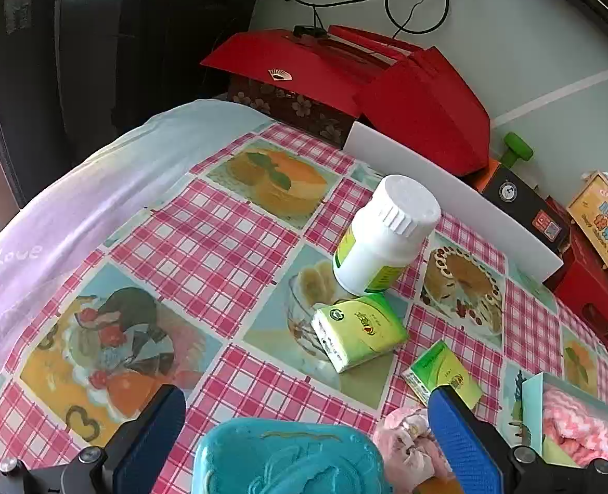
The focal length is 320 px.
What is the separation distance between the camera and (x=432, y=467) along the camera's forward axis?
154 millimetres

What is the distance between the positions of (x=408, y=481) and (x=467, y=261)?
10.86 inches

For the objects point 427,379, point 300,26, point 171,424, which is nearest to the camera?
point 171,424

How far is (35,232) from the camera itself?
0.707 ft

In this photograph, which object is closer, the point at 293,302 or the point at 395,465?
the point at 395,465

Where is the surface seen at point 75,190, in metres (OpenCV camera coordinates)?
(-0.226, -0.067, 0.257)

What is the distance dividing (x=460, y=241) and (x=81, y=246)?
1.349 ft

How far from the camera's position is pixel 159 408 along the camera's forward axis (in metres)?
0.084

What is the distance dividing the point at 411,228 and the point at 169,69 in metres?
0.551

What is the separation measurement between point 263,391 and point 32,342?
0.177 m

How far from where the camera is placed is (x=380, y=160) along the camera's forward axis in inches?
18.13

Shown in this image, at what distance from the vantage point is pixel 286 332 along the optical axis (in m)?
0.233

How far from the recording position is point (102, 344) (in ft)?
0.587

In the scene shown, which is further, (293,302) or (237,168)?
(237,168)

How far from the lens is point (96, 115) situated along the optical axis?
55.0cm

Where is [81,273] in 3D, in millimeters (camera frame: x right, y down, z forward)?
(-172, 13, 205)

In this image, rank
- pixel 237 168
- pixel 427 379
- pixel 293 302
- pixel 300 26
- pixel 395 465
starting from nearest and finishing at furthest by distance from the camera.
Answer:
pixel 395 465, pixel 427 379, pixel 293 302, pixel 237 168, pixel 300 26

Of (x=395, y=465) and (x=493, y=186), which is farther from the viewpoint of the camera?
(x=493, y=186)

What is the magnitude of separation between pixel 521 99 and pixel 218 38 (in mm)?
647

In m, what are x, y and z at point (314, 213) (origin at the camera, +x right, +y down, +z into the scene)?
(0.011, -0.034, 0.326)

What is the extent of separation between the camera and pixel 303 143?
0.408m

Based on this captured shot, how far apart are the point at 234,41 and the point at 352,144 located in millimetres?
317

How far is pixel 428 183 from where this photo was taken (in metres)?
0.445
